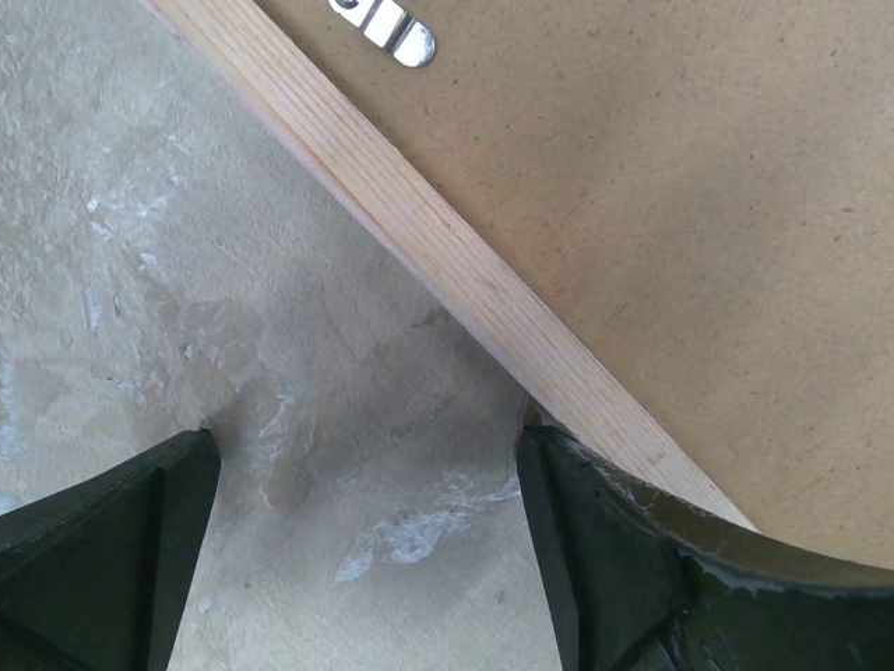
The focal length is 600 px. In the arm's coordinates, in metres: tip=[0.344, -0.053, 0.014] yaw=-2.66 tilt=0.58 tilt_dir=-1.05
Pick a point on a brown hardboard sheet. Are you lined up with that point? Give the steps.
Brown hardboard sheet: pixel (707, 160)
Where the gripper would land: (370, 438)
Gap right in the picture ≈ 0.075 m
Gap up in the picture ≈ 0.067 m
Picture right, in the arm's axes = (cos(yaw), sin(yaw)) = (cos(-2.66), sin(-2.66)) = (-0.886, -0.463)
Picture up, in the arm's axes = (-sin(yaw), cos(yaw)) = (0.463, -0.886)
Move = gap right * picture right + gap up * picture up = 0.075 * (-0.886, -0.463) + 0.067 * (0.463, -0.886) = (-0.035, -0.094) m
New position = tip + move = (0.344, -0.053) + (-0.035, -0.094) = (0.309, -0.147) m
Length of the move = sqrt((-0.035)^2 + (-0.094)^2) = 0.100 m
Lined up (within 0.02 m)? 0.100 >= 0.02, so no
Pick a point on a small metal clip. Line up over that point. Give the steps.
Small metal clip: pixel (398, 34)
Where the gripper would land: (370, 438)
Gap right in the picture ≈ 0.007 m
Gap up in the picture ≈ 0.092 m
Picture right, in the arm's axes = (cos(yaw), sin(yaw)) = (cos(-2.66), sin(-2.66)) = (-0.886, -0.463)
Picture up, in the arm's axes = (-sin(yaw), cos(yaw)) = (0.463, -0.886)
Move = gap right * picture right + gap up * picture up = 0.007 * (-0.886, -0.463) + 0.092 * (0.463, -0.886) = (0.036, -0.085) m
New position = tip + move = (0.344, -0.053) + (0.036, -0.085) = (0.380, -0.138) m
Length of the move = sqrt(0.036^2 + (-0.085)^2) = 0.092 m
Lined up before moving (within 0.02 m)? 0.092 >= 0.02, so no
